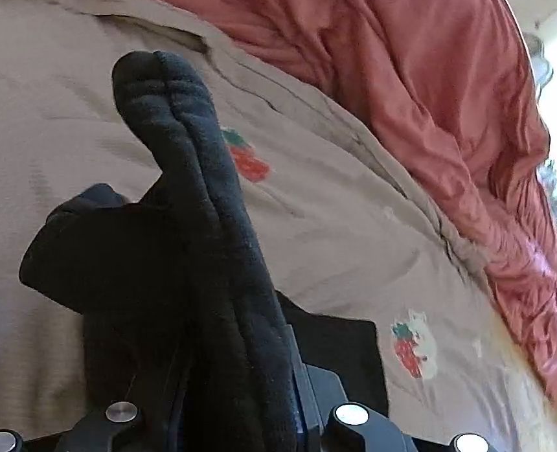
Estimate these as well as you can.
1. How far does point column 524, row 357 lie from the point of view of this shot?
78.4 centimeters
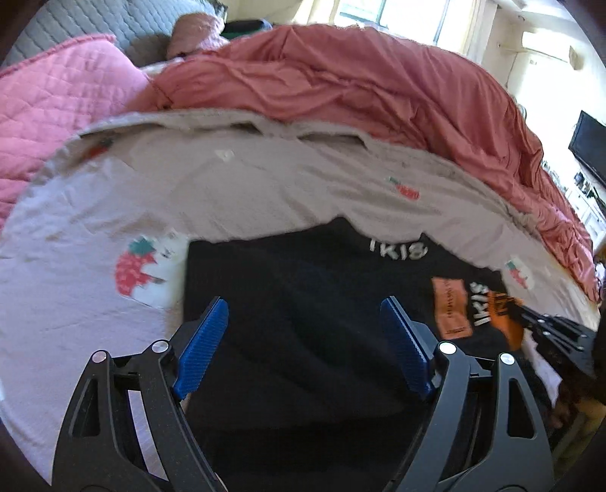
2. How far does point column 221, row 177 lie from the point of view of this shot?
30.1 centimeters
